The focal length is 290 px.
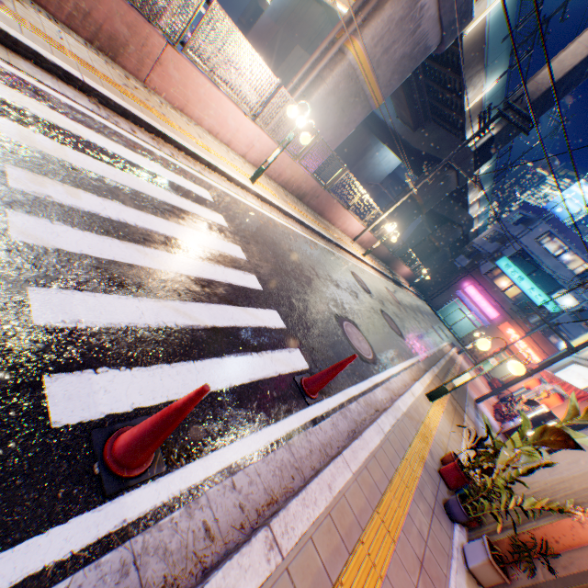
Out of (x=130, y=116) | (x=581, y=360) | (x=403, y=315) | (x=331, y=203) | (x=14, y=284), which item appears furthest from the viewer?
(x=581, y=360)

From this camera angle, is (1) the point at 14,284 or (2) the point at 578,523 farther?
(2) the point at 578,523

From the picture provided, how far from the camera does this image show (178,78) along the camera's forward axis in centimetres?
677

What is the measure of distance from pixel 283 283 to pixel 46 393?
14.1 feet

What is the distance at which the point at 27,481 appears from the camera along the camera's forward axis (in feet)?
4.90

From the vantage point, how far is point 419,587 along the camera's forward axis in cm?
280

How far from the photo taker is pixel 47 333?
6.60 ft

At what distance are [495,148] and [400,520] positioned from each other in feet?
85.5

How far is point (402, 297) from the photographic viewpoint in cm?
2084

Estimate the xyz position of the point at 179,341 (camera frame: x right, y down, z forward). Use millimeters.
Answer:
(-1108, 458, 2848)

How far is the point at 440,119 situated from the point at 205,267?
2329cm

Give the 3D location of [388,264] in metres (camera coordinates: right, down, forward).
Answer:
(8.00, -2.54, 24.97)

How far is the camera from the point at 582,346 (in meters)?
11.3

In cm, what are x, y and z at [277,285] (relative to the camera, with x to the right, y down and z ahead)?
(-32, -16, 550)

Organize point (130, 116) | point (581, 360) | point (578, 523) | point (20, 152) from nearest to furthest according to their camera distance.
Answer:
point (20, 152)
point (578, 523)
point (130, 116)
point (581, 360)

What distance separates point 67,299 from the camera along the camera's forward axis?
2275mm

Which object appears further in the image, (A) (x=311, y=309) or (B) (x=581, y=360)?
(B) (x=581, y=360)

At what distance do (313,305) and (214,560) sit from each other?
4729 millimetres

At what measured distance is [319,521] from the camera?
2.42 m

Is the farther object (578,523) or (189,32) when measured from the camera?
(189,32)

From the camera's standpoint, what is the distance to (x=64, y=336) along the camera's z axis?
2.08 m

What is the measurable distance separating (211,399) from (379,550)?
6.84 feet

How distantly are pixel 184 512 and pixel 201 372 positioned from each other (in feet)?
3.68
